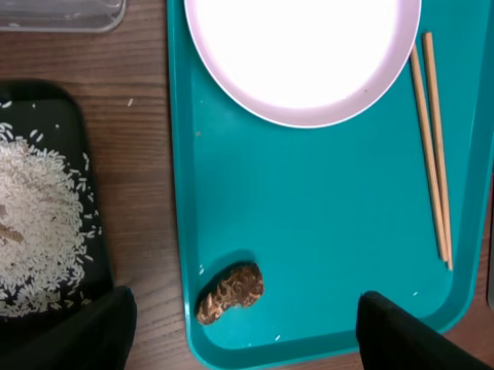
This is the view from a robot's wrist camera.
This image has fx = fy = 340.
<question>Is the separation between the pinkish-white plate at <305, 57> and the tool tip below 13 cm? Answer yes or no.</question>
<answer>No</answer>
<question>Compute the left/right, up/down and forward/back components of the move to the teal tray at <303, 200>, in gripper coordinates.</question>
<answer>Right 5.1 cm, down 7.4 cm, forward 19.7 cm</answer>
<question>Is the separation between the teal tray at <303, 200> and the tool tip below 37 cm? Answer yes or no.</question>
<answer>Yes</answer>
